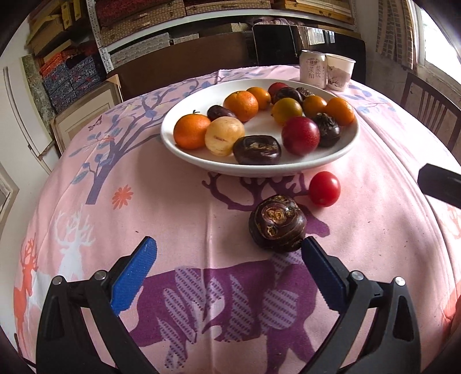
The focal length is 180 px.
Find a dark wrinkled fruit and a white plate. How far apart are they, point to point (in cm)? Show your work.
Dark wrinkled fruit: at (277, 222), depth ≈ 10.9 cm
White plate: at (263, 124), depth ≈ 22.0 cm
Offset across the image ≈ 10.8 cm
Depth offset = 22.0 - 10.9 = 11.1 cm
Distance = √(offset across the image² + depth offset²) = √(10.8² + 11.1²) = 15.5 cm
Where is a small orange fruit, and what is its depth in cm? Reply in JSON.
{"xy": [241, 103], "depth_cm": 20.3}
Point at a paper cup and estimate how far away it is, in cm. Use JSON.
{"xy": [340, 69], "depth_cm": 26.0}
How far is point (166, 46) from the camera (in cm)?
77.6
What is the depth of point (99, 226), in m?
0.16
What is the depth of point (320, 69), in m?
0.28
